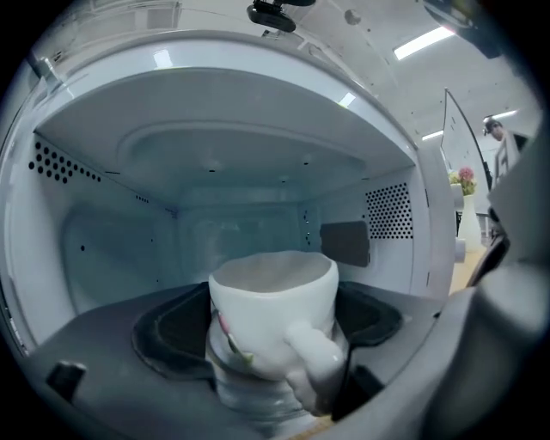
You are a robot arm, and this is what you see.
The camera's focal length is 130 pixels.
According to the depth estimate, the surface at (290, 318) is 6.7 centimetres from the camera.
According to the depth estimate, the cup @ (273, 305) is 6.5 centimetres from the camera.
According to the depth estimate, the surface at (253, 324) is 6.8 centimetres from the camera.
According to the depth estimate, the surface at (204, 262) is 25.3 centimetres from the camera.
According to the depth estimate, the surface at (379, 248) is 14.9 centimetres from the camera.
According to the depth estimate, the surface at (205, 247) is 25.5 centimetres from the camera.
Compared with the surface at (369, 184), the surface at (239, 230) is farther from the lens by 12.8 centimetres.
